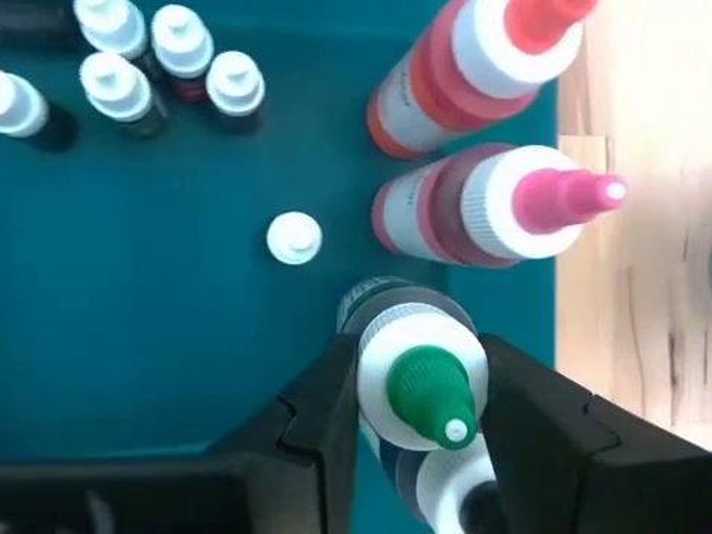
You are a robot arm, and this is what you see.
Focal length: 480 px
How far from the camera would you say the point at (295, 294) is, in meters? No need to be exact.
0.20 m
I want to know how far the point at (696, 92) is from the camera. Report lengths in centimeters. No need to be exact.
24 cm
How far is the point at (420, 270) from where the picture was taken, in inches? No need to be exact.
8 in
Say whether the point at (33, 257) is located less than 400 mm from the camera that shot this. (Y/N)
Y
